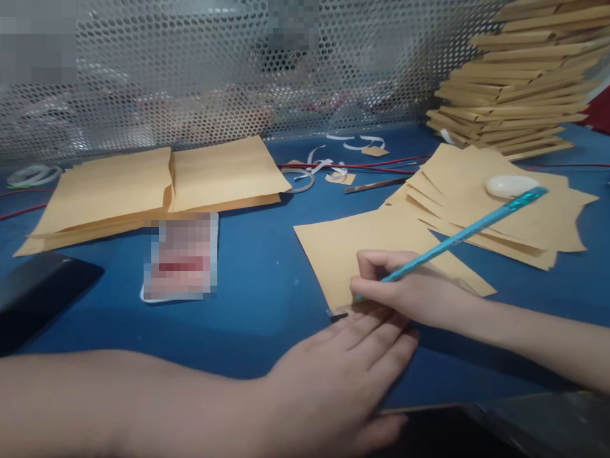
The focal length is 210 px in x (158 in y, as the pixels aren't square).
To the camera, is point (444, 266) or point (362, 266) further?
point (444, 266)

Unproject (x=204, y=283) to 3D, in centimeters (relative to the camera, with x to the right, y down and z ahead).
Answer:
(-11.6, 8.3, 22.8)

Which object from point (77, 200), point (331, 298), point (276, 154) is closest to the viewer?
point (331, 298)

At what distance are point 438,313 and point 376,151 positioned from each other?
41.0 centimetres

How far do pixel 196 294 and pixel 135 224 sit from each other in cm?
15.2

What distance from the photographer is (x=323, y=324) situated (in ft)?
0.708

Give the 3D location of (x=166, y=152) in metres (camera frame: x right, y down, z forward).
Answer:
(-0.308, -0.225, 0.425)

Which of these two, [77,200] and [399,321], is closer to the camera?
[399,321]

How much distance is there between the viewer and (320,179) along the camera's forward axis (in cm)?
38.3

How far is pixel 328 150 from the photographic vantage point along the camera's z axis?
457 mm

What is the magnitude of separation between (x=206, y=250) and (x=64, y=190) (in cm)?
34.4

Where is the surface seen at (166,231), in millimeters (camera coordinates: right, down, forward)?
(-185, 5, 258)

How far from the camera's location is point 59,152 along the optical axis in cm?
43.5

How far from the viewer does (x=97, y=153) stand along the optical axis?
44.6cm

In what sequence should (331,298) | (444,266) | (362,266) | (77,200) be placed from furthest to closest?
(77,200) → (444,266) → (331,298) → (362,266)

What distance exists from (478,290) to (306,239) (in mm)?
199

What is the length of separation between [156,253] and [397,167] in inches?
17.49

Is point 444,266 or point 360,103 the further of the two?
point 360,103

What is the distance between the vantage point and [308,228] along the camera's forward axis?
286mm

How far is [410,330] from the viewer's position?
20.9cm

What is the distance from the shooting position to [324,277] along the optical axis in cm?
24.7

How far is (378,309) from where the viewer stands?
0.224 metres

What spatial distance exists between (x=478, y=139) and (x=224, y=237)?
500mm
